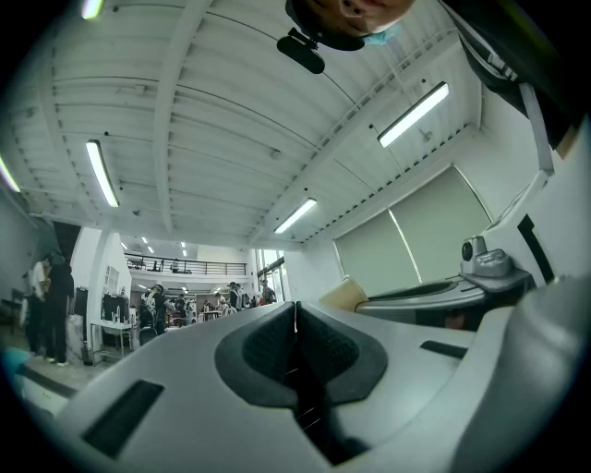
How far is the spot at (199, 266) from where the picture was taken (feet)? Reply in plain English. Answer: That's 13.9 ft.
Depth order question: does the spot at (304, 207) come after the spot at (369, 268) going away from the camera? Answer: no
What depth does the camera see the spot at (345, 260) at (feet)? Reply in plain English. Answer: Looks like 13.2 ft.
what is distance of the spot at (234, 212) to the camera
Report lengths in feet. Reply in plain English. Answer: The camera is 9.7 ft from the spot at (234, 212).
